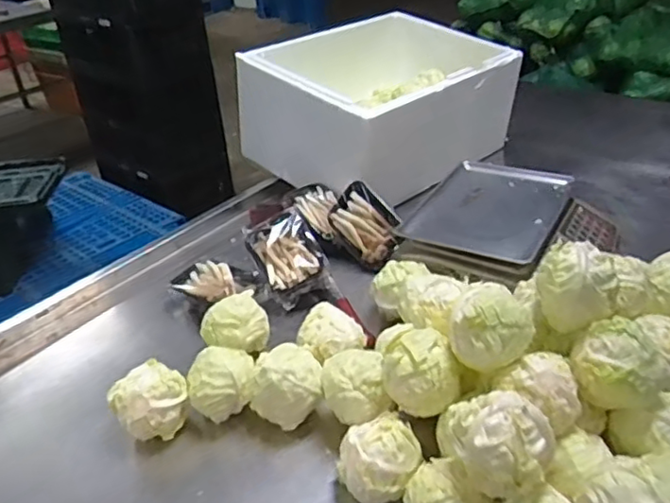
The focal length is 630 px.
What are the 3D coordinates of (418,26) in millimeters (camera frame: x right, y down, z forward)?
(210, -566, 1590)

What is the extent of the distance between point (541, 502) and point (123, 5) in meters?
2.384

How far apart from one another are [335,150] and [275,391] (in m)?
0.711

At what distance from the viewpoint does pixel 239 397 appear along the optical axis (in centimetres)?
87.3

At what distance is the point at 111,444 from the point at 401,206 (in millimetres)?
689

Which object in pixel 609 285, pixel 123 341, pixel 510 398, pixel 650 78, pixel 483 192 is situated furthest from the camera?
pixel 650 78

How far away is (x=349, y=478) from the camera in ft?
2.464

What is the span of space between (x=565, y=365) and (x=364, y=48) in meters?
1.156

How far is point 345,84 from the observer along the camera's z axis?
5.649 feet

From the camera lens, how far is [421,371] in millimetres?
767

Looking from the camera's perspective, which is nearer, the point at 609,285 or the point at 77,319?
the point at 609,285

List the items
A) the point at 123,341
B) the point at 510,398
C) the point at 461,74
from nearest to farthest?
the point at 510,398, the point at 123,341, the point at 461,74

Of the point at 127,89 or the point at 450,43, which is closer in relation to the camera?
the point at 450,43

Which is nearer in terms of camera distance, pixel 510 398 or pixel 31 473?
pixel 510 398

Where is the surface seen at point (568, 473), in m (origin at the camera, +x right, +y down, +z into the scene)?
(0.261, 0.248, 0.704)

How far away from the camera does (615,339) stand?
72.9 centimetres

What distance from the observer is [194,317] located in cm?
114.0

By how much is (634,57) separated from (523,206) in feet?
5.209

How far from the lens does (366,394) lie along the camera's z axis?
0.821 metres

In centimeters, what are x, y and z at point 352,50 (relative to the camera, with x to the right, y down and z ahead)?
(4.5, -53.1, 166.7)

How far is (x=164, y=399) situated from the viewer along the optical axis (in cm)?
86.9

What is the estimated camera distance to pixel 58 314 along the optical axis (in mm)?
1154

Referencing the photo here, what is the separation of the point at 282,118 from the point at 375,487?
3.010 feet
